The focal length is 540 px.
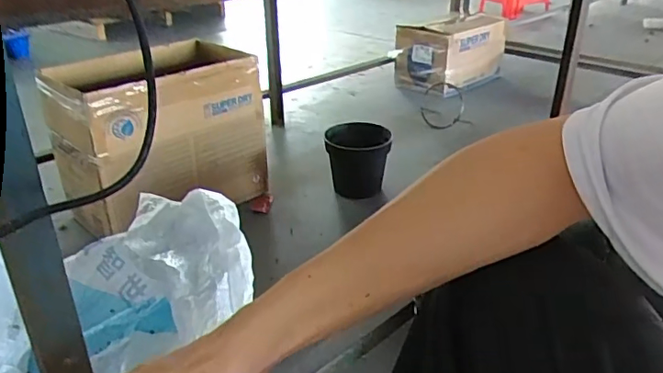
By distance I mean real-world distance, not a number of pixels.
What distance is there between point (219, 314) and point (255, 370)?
350 millimetres

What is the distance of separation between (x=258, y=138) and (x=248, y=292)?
2.976ft

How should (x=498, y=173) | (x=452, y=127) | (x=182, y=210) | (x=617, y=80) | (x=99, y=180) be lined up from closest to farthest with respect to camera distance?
(x=498, y=173) < (x=182, y=210) < (x=99, y=180) < (x=452, y=127) < (x=617, y=80)

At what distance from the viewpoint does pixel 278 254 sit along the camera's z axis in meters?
1.353

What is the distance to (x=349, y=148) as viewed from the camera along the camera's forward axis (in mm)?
1513

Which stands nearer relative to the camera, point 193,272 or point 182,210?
point 193,272

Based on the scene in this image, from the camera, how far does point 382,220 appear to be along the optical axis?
1.147 feet

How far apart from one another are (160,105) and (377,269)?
113.6 centimetres

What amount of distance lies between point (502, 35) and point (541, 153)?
8.611ft

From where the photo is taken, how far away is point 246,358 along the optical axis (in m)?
0.328

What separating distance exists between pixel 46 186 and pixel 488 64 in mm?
2054

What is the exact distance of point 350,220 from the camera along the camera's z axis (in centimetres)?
149.6

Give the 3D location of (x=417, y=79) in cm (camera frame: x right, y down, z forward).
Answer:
(41.8, -52.0, 262.1)

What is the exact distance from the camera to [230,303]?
0.682 metres

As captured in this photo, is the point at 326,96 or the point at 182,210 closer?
the point at 182,210

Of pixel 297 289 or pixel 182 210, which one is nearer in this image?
pixel 297 289

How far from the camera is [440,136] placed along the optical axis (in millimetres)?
2009

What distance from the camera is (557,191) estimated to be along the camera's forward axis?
329mm

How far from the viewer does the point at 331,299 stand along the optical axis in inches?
13.32

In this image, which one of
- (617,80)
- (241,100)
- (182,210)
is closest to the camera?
(182,210)

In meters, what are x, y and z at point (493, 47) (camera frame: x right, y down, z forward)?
(0.805, -0.691, 2.676)

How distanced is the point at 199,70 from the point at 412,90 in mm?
1442

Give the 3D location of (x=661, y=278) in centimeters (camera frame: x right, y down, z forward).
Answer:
(19.5, 5.5, 31.9)
